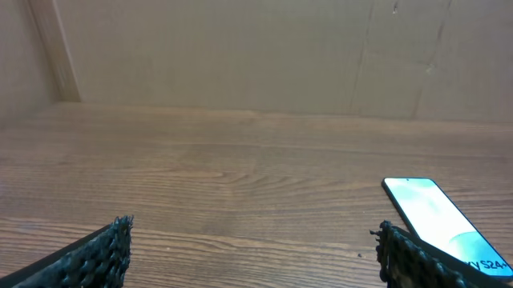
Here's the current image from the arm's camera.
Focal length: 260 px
[INFO] lateral move to align with the phone (centimetres): 21.8 right
